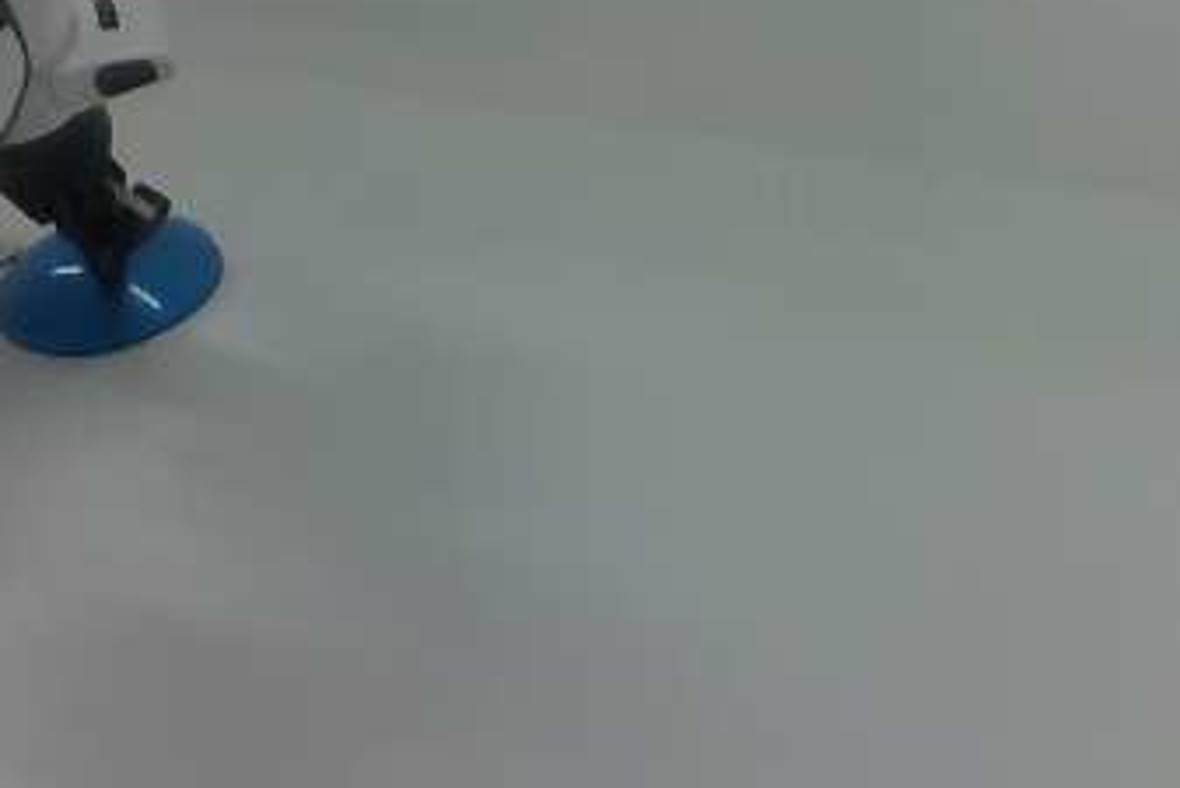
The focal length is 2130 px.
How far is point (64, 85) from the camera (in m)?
1.106
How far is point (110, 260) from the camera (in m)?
1.278
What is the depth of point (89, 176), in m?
1.178
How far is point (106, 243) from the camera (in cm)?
125.7
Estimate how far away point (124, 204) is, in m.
1.202
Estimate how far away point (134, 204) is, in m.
1.203
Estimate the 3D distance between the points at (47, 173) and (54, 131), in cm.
2.8
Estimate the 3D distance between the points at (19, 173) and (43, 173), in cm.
1.3
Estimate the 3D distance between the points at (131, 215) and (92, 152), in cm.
5.4
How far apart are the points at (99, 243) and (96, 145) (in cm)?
9.7
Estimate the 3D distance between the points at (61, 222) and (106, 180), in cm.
6.4
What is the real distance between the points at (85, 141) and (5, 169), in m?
0.046
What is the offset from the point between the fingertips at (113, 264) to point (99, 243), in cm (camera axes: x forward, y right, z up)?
-5.1, 0.3, 1.3
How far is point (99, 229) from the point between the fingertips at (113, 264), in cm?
6.1
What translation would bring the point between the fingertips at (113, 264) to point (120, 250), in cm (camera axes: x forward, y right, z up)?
-6.1, 1.8, 0.9
